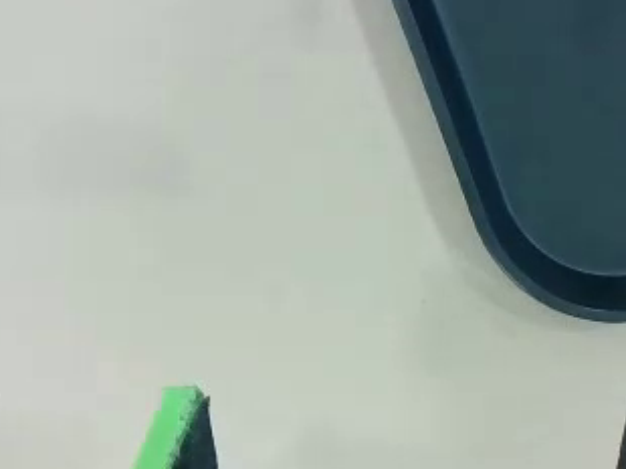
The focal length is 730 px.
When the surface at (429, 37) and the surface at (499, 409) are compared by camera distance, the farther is the surface at (499, 409).
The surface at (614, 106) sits 0.238 m from the camera.
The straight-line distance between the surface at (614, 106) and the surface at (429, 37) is 0.071 m.
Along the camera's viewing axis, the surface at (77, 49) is 0.252 m out.
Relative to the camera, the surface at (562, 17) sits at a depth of 0.233 m.
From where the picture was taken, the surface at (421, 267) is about 0.260 m away.
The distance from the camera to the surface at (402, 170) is 0.253 m.
